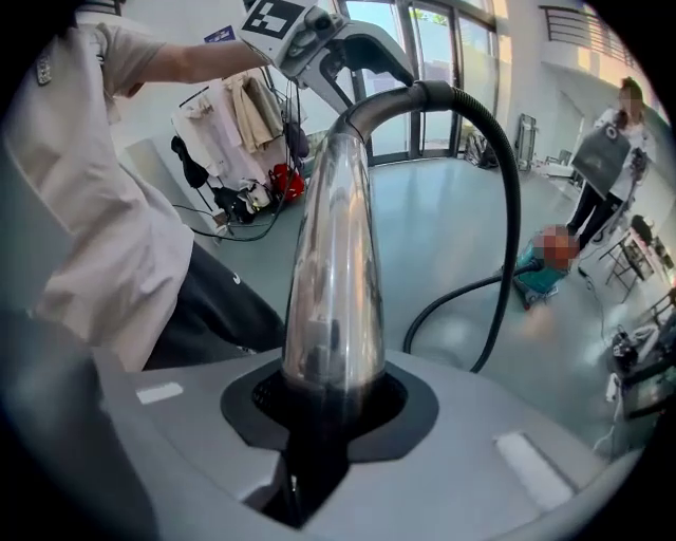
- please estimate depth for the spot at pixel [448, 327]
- 27.5 in
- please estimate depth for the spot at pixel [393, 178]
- 68.7 in
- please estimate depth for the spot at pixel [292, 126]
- 43.8 in
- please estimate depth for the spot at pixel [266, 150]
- 50.2 in
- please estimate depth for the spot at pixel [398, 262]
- 39.6 in
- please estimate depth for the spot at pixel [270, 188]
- 61.2 in
